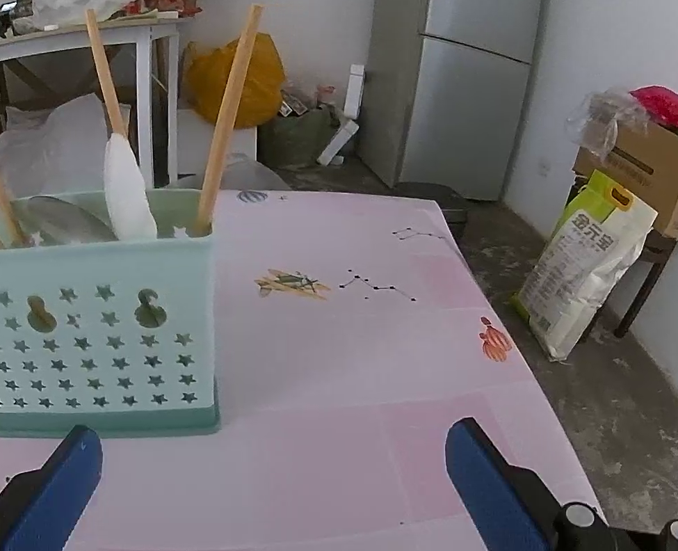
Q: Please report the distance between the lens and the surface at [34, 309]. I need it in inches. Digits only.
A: 6.9
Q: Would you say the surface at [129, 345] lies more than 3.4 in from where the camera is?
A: Yep
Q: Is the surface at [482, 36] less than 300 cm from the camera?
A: Yep
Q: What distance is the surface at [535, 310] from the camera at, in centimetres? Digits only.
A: 123.2
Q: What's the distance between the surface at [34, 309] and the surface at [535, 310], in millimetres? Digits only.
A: 1310
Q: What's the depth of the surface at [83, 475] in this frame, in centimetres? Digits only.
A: 8.4
